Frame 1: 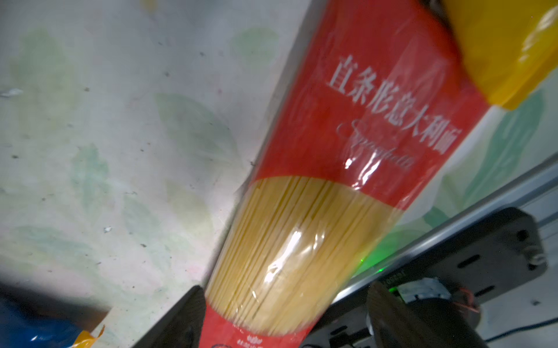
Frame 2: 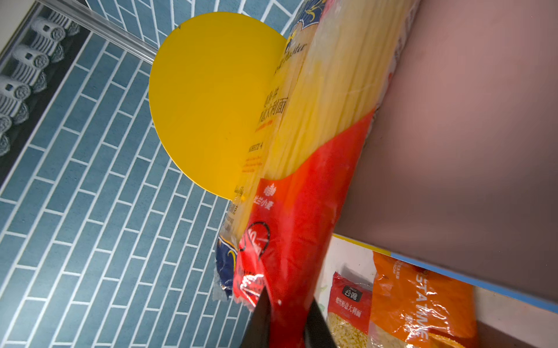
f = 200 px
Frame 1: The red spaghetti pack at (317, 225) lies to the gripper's right.
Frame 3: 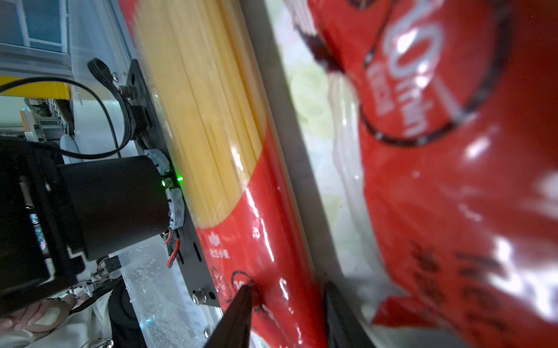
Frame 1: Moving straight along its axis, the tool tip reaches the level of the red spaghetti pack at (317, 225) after 0.017 m.
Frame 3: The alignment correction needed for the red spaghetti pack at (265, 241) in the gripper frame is 0.006 m left and 0.032 m up.
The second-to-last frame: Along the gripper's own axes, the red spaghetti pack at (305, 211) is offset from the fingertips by 0.009 m right, 0.044 m up and 0.000 m back.
